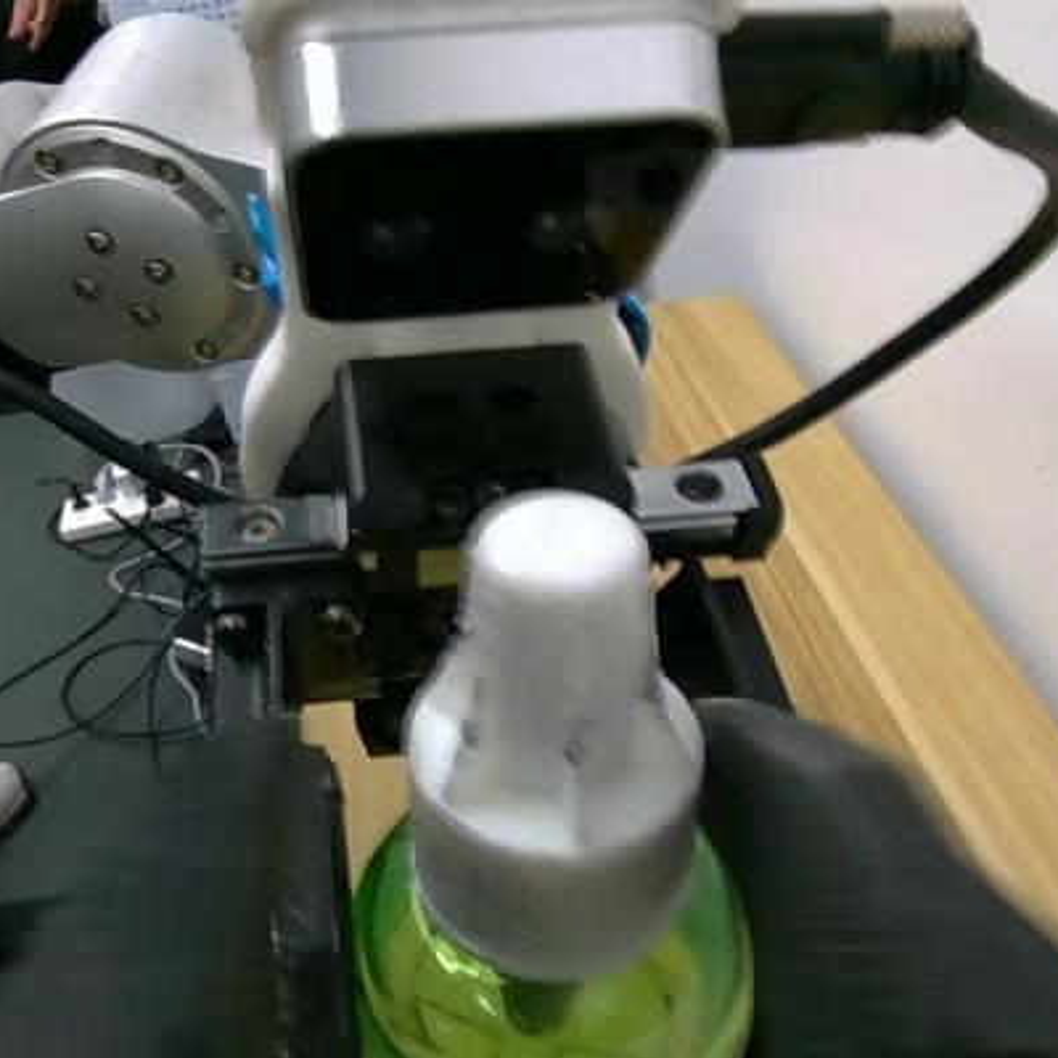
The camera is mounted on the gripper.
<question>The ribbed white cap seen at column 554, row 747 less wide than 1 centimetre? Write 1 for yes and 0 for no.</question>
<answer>0</answer>
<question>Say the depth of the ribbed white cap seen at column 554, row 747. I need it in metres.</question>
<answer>0.081 metres.</answer>
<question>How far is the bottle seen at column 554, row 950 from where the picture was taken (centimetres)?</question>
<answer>8.8 centimetres.</answer>
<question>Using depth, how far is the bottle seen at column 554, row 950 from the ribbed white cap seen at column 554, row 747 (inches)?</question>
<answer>0.8 inches.</answer>
